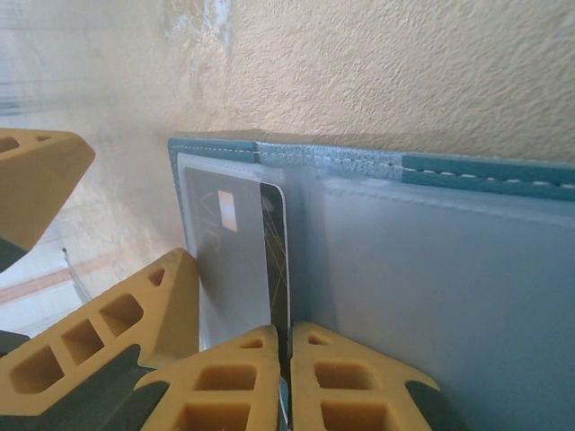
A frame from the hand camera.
Prompt: Turning the photo upside down by spinning it 180 degrees, on which side would the card holder seen at (449, 296) appear, left or right?
Response: left

Prompt: If the card holder seen at (449, 296) were pushed sideways toward the image's middle, would it go right or left?
Response: left

